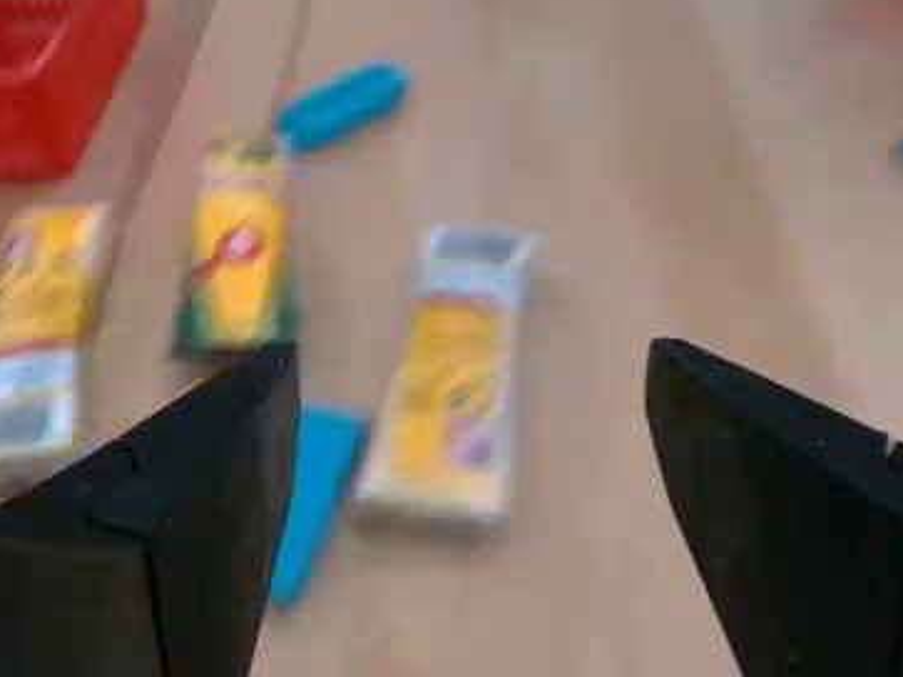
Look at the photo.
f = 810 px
Prompt: Q: lateral offset of the light-blue eraser @ 332,431 from the end effector's fingertips. Give it in cm. Return JSON. Use signs: + is right.
Response: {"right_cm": -2.8}

Prompt: Tell the distance of the fingers tips to the smooth light-blue block @ 359,95. Give it in cm. Return JSON.
Response: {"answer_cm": 23.5}

Prompt: If I'm looking through this camera, how far away is the light-blue eraser @ 332,431 (cm)? Return JSON.
Response: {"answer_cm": 22.4}

